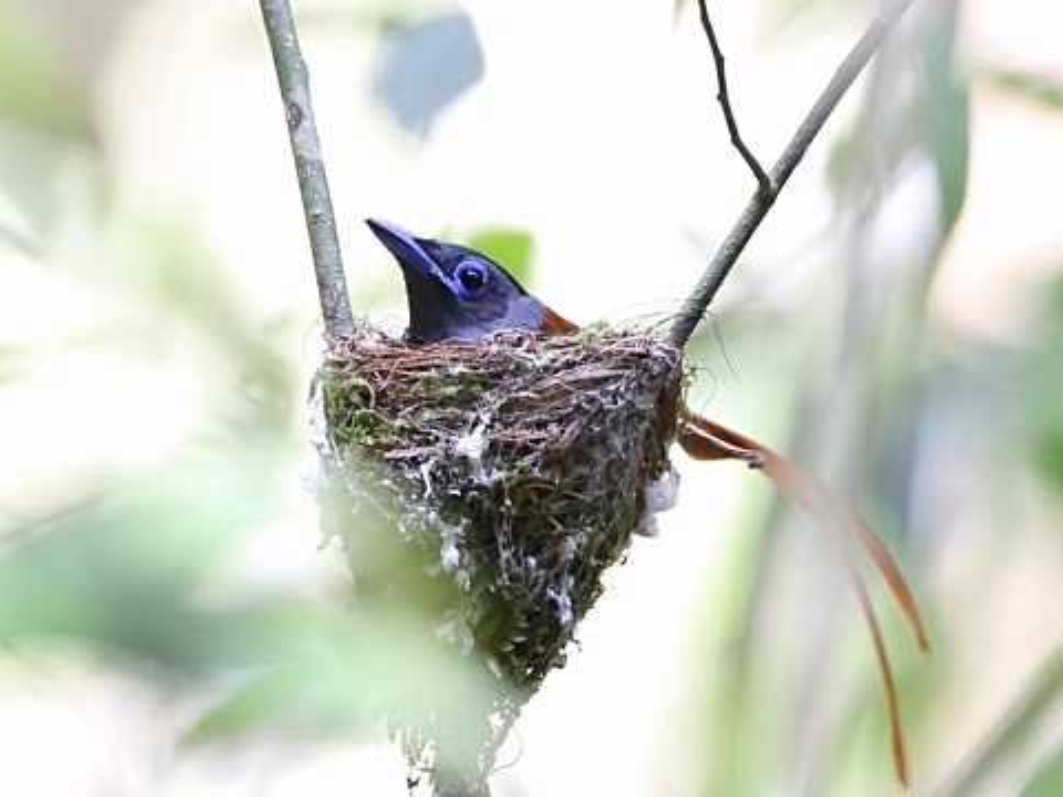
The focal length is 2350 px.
Planning a pinch grasp on the nest at x=494, y=492: how wide is it? (in cm) Answer in JSON. Answer: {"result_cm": 8}
The bird at x=508, y=304 and the nest at x=494, y=492: which one is nearer to the camera? Answer in JSON. Answer: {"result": "nest"}
